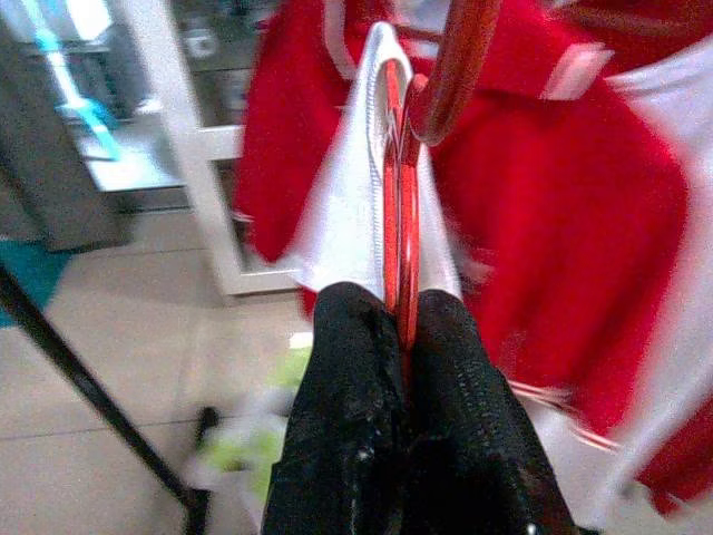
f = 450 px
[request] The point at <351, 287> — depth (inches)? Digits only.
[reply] 3.5
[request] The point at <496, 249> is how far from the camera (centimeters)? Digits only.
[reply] 27.5
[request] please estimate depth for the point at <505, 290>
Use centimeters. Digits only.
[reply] 28.7
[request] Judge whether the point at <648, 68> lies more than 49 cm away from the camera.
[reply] no
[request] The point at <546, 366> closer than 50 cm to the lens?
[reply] yes
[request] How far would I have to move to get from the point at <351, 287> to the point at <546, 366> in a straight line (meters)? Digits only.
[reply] 0.243
